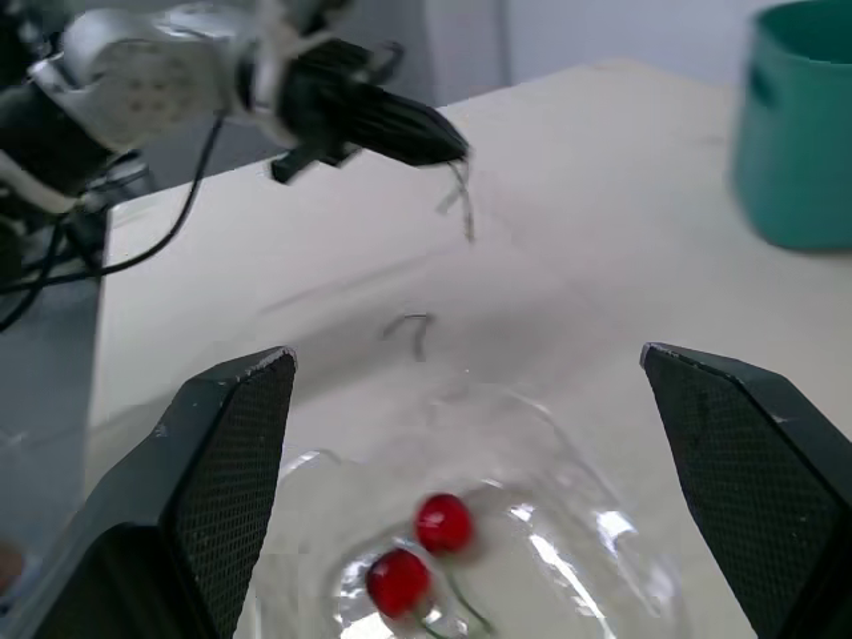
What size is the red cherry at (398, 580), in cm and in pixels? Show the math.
Actual size ~ 2.9 cm
Endpoints: (376, 604), (420, 559)
Apparent size = sqrt((420 - 376)**2 + (604 - 559)**2) = 63 px
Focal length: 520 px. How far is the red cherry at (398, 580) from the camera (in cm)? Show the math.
Depth = focal length * actual size / apparent size = 520 * 2.9 / 63 = 23.9 cm
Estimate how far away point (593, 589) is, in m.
0.254
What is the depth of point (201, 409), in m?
0.070
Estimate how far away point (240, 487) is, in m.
0.072
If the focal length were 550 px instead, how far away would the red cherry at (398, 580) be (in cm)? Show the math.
Depth = focal length * actual size / apparent size = 550 * 2.9 / 63 = 25.3 cm
